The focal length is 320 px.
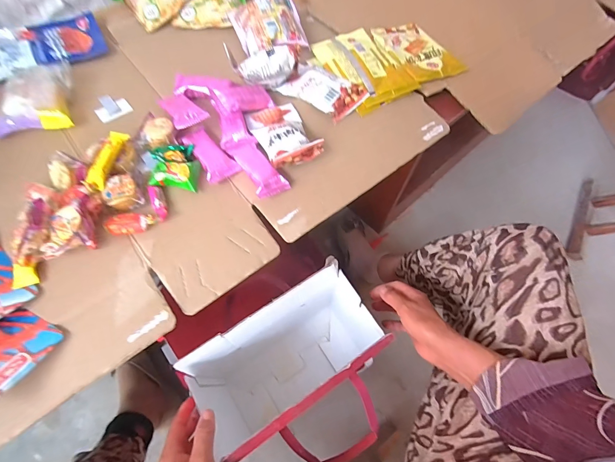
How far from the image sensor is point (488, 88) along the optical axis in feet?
1.881

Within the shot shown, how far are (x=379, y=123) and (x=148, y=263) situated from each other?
0.375m

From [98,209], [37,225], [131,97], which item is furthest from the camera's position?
[131,97]

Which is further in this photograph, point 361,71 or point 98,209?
point 361,71

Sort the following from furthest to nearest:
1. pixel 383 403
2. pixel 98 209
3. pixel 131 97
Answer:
1. pixel 383 403
2. pixel 131 97
3. pixel 98 209

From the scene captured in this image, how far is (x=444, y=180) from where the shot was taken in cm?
102.7

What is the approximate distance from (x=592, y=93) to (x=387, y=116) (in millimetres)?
1166

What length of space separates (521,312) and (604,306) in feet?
2.384

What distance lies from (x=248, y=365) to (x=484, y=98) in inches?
25.78

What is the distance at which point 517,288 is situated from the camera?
0.412m

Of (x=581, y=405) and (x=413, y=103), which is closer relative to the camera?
(x=581, y=405)

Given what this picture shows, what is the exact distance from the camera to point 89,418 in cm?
71.0

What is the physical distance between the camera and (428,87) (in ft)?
1.732

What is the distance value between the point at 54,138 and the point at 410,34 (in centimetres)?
60.1

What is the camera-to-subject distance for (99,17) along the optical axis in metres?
0.598

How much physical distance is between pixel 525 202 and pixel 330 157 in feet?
2.820

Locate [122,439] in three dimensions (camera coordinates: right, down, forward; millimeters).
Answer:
(-300, 336, 523)

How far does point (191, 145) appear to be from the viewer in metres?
0.425

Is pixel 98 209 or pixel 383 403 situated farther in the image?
pixel 383 403

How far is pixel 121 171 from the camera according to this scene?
16.34 inches

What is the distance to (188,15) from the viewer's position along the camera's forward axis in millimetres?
573

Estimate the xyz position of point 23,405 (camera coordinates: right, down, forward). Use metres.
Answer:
(-0.271, 0.166, 0.308)

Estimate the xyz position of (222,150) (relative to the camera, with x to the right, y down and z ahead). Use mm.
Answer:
(-114, -108, 435)
